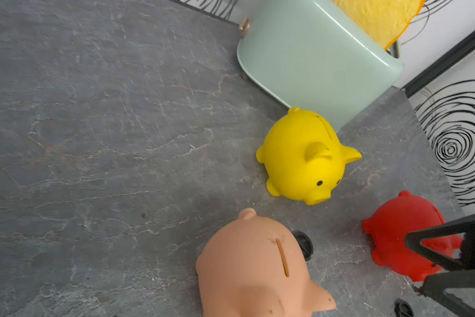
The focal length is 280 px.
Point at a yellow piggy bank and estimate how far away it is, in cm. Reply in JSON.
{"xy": [304, 158], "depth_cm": 33.0}
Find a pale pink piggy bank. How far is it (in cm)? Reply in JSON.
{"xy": [260, 295], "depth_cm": 20.9}
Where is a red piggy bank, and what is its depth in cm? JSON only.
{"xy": [408, 213], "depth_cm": 40.4}
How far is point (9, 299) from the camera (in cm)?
21.5
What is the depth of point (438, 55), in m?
0.77
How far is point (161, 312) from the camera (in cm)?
26.4
